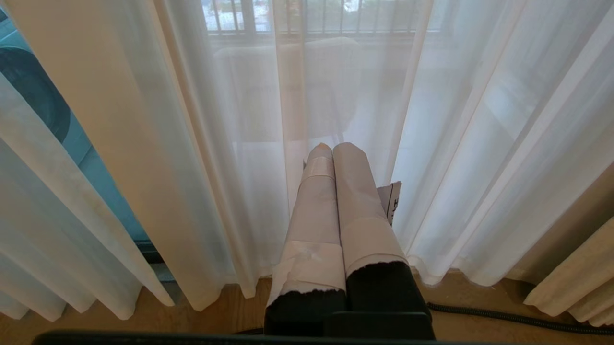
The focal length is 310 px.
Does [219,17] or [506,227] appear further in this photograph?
[506,227]

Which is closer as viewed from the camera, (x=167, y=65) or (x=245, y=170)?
(x=167, y=65)

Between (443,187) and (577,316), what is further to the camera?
(577,316)

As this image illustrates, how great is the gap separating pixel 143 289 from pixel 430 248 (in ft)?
3.720

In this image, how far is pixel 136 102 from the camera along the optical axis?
0.584m

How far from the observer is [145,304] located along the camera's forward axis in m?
1.205

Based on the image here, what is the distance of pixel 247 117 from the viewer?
699 mm

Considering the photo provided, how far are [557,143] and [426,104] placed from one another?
0.424 m

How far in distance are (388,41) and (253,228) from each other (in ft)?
2.295

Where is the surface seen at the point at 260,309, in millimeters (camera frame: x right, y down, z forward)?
(-186, 511, 1195)

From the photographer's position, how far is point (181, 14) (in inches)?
19.77

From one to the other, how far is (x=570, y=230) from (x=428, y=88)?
86.6cm

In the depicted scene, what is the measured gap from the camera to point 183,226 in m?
0.864

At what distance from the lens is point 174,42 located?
494mm

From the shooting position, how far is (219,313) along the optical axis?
1190mm

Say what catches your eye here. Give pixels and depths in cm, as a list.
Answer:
- wooden floor [230, 311]: 119.5 cm

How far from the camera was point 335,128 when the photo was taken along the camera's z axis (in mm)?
707

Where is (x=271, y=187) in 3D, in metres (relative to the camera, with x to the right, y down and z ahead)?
(-0.105, 0.029, 0.872)
